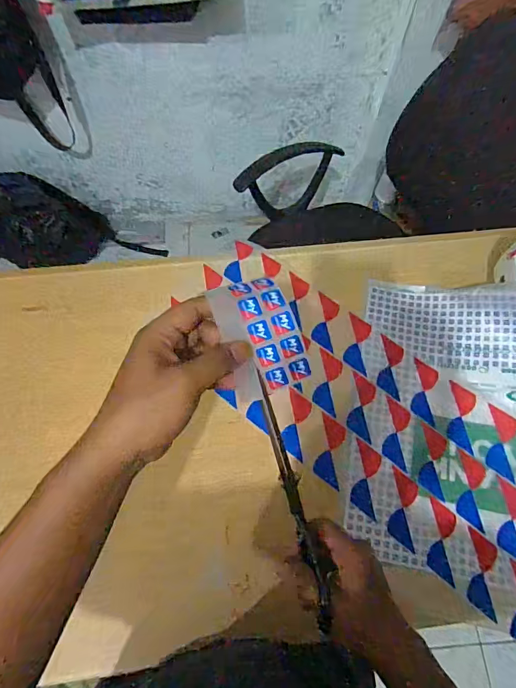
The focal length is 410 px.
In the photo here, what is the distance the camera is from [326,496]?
0.58m

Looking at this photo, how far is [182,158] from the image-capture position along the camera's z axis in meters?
1.38

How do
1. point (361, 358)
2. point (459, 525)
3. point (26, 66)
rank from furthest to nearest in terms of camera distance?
point (26, 66) > point (361, 358) > point (459, 525)

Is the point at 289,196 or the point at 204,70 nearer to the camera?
the point at 204,70

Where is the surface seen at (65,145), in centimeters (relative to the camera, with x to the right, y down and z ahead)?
(-56.4, -58.0, 120.4)

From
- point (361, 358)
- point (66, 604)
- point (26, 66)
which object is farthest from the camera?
point (26, 66)

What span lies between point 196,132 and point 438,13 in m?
0.71

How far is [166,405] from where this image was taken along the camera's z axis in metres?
0.29

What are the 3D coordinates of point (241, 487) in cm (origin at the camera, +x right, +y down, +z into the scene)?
(-2.3, 20.4, 58.5)

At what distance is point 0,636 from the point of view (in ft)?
0.82

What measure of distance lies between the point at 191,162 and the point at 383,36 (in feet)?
2.19

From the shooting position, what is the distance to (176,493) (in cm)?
58.6

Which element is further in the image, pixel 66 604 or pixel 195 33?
pixel 195 33

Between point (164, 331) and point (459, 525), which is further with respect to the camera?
point (459, 525)

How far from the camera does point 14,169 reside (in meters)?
1.27

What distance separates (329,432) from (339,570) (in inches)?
10.60

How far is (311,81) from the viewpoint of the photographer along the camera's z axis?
1.12m

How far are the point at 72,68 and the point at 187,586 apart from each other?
3.924ft

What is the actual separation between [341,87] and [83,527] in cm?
122.6

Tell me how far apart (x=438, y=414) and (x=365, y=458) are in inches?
5.28

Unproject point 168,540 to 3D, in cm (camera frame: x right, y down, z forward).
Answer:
(-12.2, 26.9, 56.3)

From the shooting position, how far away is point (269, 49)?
3.509ft

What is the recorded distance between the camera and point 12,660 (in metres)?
0.26
